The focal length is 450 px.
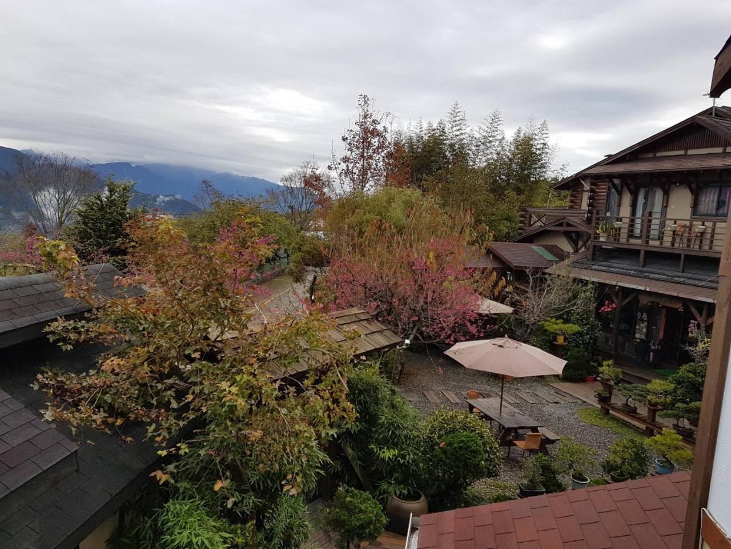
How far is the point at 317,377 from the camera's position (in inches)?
209

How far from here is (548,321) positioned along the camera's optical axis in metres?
14.8

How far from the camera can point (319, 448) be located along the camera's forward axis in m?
5.91

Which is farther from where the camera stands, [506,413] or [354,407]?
[506,413]

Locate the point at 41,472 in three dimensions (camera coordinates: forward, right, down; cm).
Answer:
(281, -205, 125)

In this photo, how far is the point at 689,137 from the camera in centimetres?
1436

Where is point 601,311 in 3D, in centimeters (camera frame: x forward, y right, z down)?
(1608, 853, 135)

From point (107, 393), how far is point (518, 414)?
827cm

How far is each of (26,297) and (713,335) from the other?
5.64 metres

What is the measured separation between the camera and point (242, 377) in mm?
4043

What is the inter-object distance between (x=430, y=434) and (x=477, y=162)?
24519 millimetres

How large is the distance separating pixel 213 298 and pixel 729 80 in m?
4.28

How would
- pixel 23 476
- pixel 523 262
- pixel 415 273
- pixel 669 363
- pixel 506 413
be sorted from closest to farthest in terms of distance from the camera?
pixel 23 476 < pixel 506 413 < pixel 415 273 < pixel 669 363 < pixel 523 262

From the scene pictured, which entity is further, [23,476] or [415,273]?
[415,273]

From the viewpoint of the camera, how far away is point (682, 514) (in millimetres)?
3430

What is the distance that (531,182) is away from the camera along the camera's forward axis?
28125 mm

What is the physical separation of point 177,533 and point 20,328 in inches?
92.1

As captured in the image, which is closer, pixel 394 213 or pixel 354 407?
pixel 354 407

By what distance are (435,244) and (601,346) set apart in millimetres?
8304

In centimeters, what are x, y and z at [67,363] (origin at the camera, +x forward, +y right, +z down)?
(465, -311, 93)

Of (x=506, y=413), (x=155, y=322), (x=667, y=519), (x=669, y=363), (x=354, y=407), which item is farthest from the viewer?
(x=669, y=363)

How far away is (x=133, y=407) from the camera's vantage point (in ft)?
13.6

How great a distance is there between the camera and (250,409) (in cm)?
458
